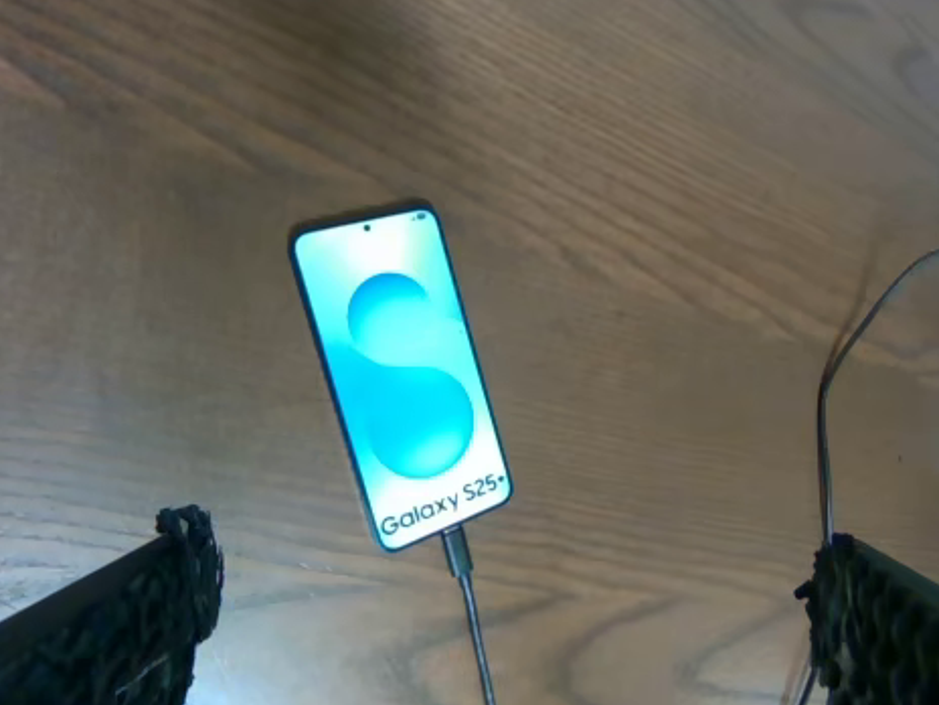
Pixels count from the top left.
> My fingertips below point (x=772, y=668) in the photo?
No.
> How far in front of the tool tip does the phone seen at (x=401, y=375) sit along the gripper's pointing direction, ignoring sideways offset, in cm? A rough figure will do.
Measured along the approach axis, the fingertips are short of the phone seen at (x=401, y=375) by 21 centimeters.
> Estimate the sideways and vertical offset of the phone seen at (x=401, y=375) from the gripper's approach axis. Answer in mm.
In the end effector's frame, pointing the fingers straight at the phone seen at (x=401, y=375) calls for a shift of 54 millimeters left and 80 millimeters down.
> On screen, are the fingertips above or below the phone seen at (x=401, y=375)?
In the shot, the fingertips are below the phone seen at (x=401, y=375).
